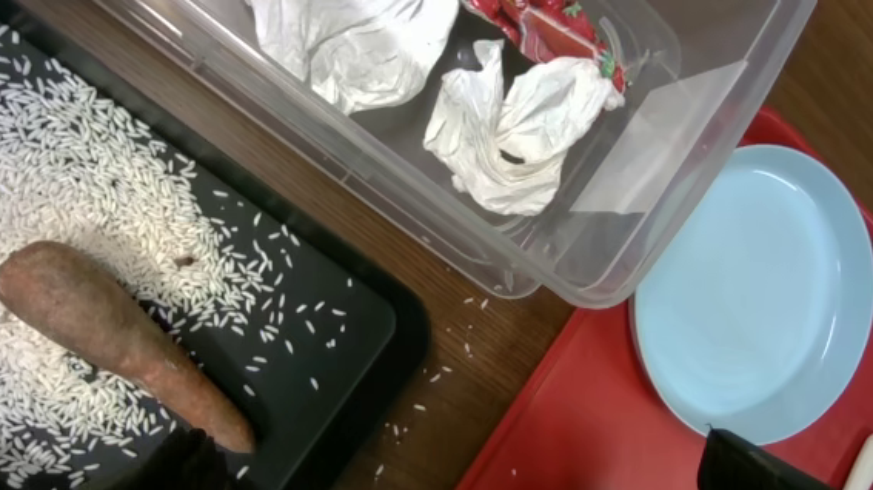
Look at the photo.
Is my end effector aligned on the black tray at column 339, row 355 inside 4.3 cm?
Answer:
no
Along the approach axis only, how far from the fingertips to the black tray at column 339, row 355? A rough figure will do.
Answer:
14 cm
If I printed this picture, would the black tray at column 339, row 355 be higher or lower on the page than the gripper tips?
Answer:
higher
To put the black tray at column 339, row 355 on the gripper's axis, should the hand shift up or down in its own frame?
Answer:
down
